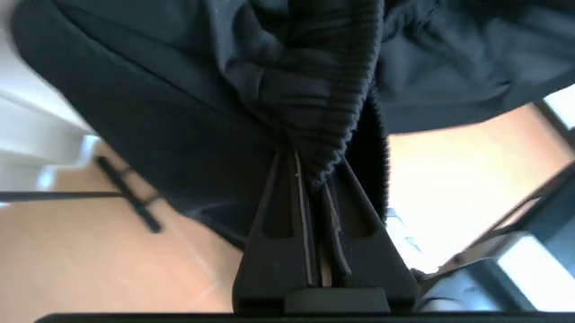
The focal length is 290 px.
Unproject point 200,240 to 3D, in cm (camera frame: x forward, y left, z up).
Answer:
(123.7, 35.3, -33.0)

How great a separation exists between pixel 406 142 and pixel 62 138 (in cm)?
144.3

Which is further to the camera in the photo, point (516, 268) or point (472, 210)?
point (472, 210)

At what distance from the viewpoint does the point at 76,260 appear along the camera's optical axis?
1.202 metres

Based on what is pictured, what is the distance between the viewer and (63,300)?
3.847 feet

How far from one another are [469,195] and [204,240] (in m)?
1.214

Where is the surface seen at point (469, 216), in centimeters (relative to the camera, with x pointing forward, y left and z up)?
(134.0, -84.9, -25.2)

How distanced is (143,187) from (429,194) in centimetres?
126.9

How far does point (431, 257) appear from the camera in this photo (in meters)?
1.301

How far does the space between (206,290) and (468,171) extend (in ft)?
4.234

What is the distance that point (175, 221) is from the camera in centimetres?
123.9

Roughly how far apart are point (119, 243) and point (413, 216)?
4.208ft

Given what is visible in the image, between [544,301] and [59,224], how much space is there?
1.526m

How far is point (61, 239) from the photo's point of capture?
1.212 metres

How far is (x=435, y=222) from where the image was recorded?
4.353 ft

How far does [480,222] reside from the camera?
1338mm

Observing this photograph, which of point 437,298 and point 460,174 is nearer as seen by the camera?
point 437,298

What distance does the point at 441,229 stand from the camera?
4.343 ft

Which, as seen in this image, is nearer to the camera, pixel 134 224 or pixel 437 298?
pixel 437 298

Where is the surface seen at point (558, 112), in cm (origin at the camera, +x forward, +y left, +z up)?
(137.4, -129.1, 23.3)

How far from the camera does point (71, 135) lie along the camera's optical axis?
115.7 cm
